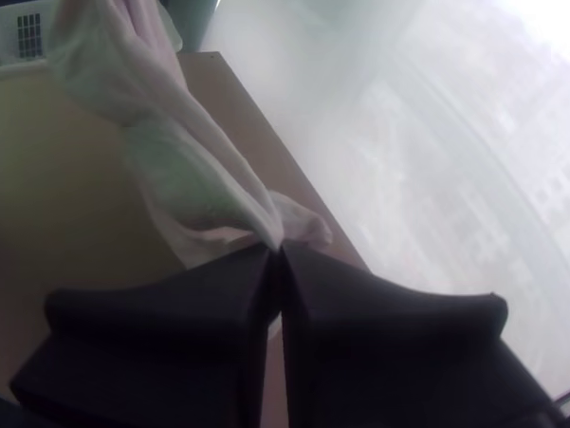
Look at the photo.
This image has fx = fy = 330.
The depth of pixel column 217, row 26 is 1015 millimeters.
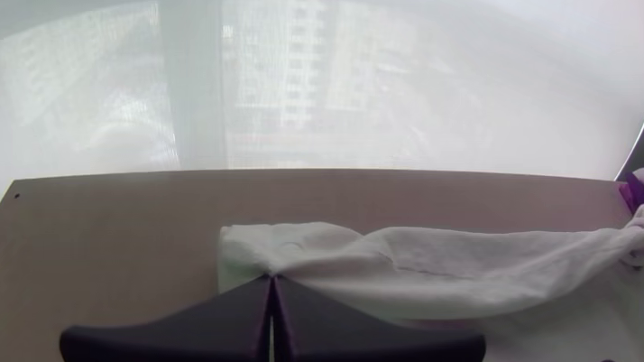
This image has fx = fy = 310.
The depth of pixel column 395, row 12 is 409 millimeters.
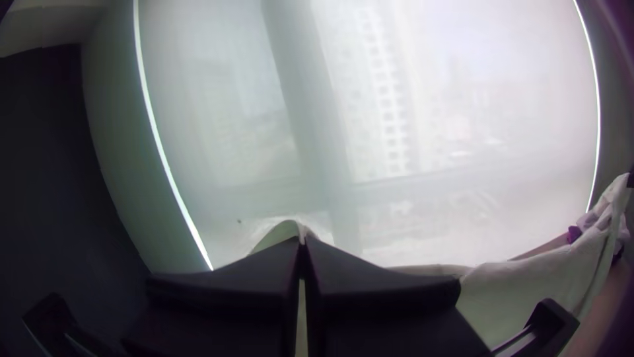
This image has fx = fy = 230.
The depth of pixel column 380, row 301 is 38 millimeters.
